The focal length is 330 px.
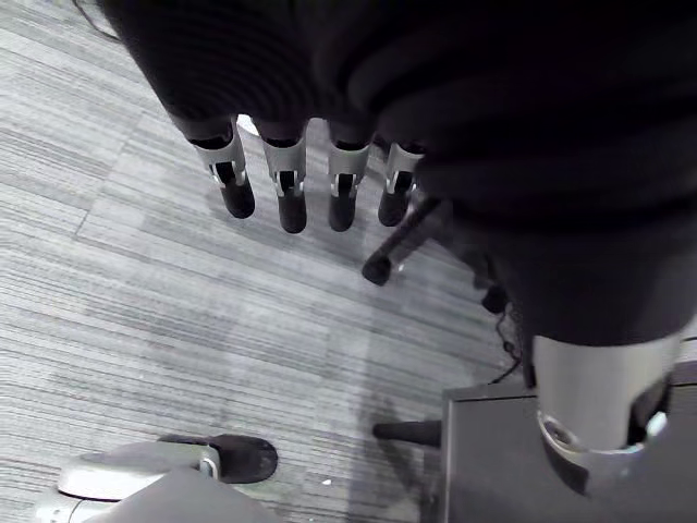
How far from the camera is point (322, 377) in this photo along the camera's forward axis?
0.634 m

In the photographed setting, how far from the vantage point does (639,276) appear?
4.4 centimetres

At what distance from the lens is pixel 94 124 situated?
24.62 inches

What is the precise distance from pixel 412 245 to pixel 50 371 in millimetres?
719

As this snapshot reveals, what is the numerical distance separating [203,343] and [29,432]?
245 mm

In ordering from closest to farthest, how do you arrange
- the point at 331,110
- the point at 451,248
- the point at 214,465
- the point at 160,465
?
the point at 331,110
the point at 160,465
the point at 214,465
the point at 451,248

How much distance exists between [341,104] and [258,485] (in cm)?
62.9

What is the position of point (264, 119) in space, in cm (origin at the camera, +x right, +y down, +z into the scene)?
(-2.0, -3.3, 7.0)

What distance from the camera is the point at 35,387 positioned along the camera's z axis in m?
0.469

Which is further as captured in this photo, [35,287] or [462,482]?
[35,287]

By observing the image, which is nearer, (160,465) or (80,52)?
(160,465)

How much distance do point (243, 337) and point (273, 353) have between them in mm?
63

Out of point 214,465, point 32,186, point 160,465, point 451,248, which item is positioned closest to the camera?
point 160,465

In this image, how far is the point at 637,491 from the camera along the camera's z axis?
0.217 metres

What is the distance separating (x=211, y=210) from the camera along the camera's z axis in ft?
2.153

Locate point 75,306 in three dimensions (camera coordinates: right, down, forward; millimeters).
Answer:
(-447, 52, 518)

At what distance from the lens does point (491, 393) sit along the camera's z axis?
35.9cm

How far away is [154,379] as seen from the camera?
1.732 ft

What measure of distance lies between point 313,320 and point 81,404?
0.378 metres

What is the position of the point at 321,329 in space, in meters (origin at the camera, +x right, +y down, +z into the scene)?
(-0.073, 0.114, 0.663)

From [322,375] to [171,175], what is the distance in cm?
49.4

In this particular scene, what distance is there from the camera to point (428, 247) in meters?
0.848
